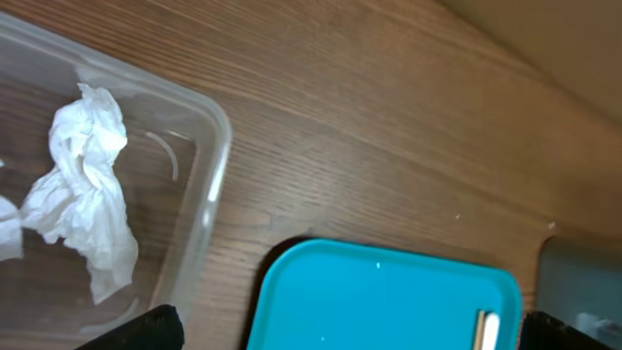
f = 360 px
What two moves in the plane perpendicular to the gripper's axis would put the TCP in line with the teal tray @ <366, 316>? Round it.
The gripper should go 0.01 m to the right and 0.18 m down.
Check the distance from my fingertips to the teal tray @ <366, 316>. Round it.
Something like 0.26 m.
